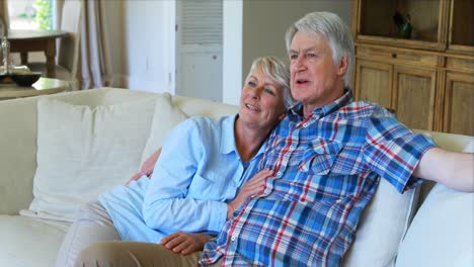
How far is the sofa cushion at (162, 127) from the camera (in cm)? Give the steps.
Opposite edges: (185, 113), (141, 161)
Actual size ≈ 24.0 cm
Apparent size = √((185 − 141)² + (161 − 113)²) = 65 px
Focal length ≈ 770 px
Depth = focal length × actual size ÷ apparent size = 770 × 24.0 ÷ 65 = 284.3 cm
